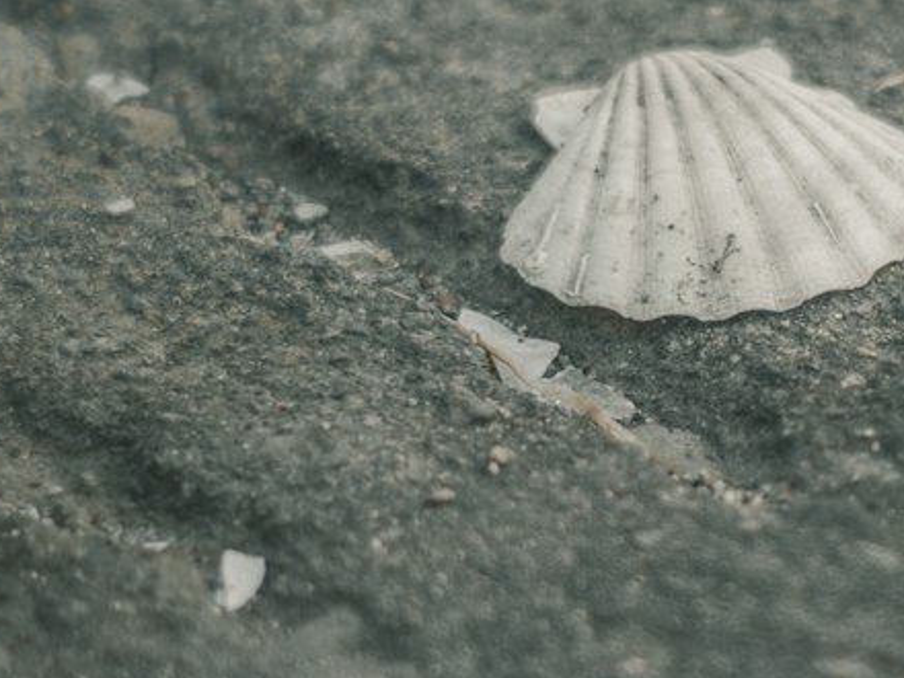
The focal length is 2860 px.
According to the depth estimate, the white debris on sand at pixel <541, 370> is 11.0 inches from the camera.
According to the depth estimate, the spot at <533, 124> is 11.7 inches from the camera.
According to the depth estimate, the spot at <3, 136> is 12.0 inches from the camera.
